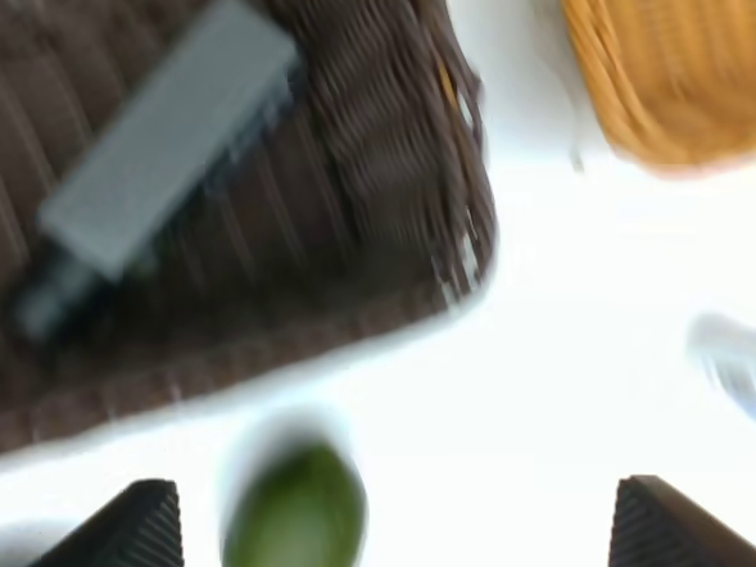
If the camera had to face away from the pump bottle at (x=153, y=146), which way would it rotate, right or left?
Answer: right
If a scanner read the photo column by column starting from the right, which would it reach first: the lime or the pump bottle at (x=153, y=146)?
Answer: the lime
